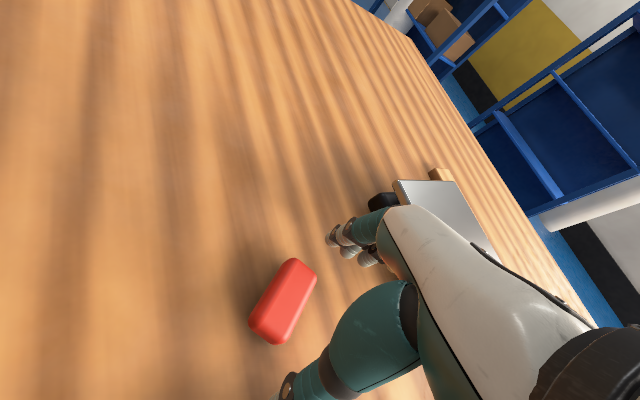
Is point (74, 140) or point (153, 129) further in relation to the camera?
point (153, 129)

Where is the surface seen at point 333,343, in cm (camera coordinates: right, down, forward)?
(0.5, 5.8, 10.7)

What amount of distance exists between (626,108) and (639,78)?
25.8 cm

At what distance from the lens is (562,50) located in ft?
12.506

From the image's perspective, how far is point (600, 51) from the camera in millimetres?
2526

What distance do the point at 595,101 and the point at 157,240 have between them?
3827 millimetres

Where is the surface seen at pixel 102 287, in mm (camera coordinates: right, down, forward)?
(-125, 50, 153)

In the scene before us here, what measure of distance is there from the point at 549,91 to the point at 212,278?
152.87 inches

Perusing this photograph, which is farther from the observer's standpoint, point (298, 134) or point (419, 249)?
point (298, 134)

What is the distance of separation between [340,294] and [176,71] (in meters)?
0.266

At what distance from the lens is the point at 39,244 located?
14.7 cm

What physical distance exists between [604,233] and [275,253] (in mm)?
5108

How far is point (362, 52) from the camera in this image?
57.7 centimetres

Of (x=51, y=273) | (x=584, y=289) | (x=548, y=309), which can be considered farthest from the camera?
(x=584, y=289)

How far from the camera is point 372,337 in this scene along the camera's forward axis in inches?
3.60

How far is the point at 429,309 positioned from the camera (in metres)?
0.079

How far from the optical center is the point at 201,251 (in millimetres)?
193

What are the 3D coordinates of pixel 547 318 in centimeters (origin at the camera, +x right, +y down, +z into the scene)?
(5.5, 2.8, 6.4)

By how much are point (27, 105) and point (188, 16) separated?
0.206 meters

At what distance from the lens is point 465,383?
0.062m

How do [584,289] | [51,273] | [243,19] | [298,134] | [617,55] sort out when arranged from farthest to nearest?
[584,289]
[617,55]
[243,19]
[298,134]
[51,273]

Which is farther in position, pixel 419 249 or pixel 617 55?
pixel 617 55

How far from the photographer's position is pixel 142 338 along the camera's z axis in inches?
5.99
